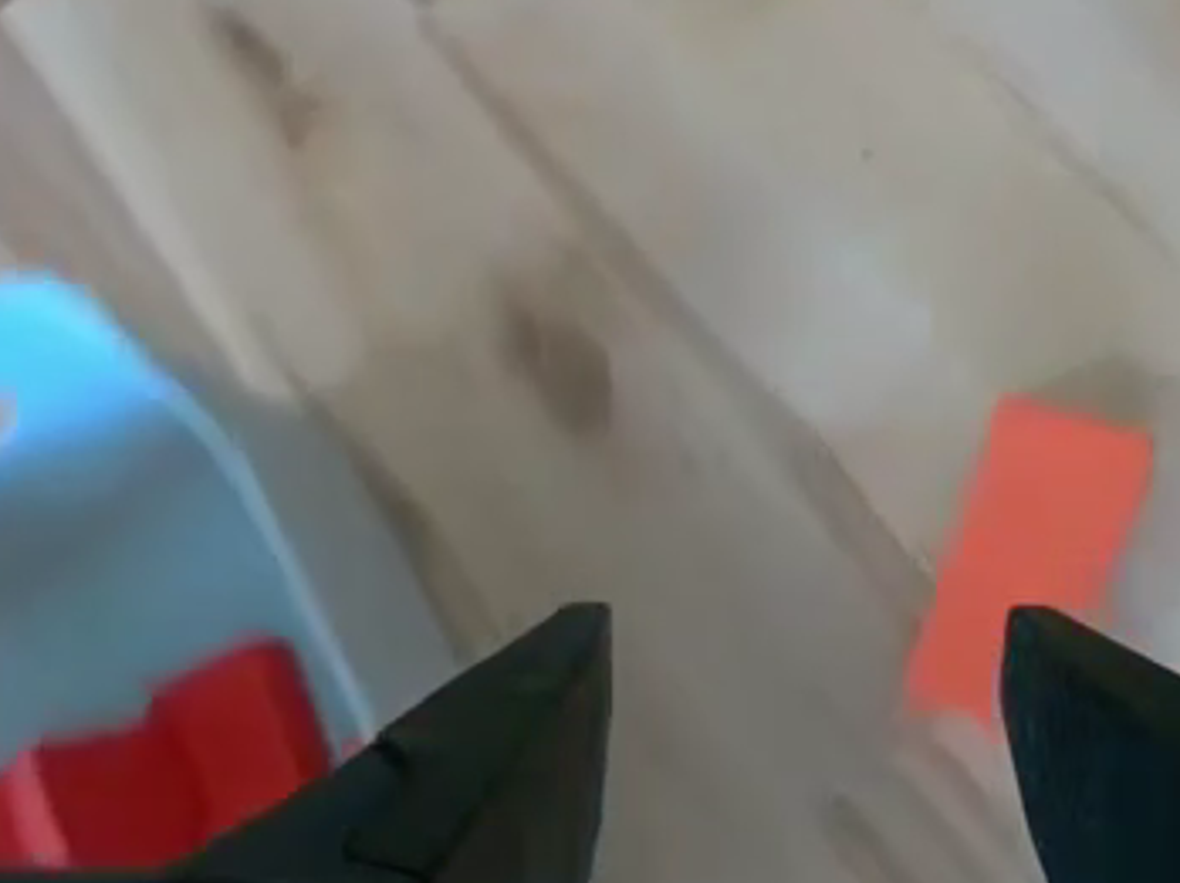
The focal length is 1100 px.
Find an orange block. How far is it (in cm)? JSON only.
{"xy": [1063, 465], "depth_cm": 20.5}
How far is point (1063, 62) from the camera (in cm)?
23.5
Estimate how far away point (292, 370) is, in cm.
27.0
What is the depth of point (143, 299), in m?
0.284
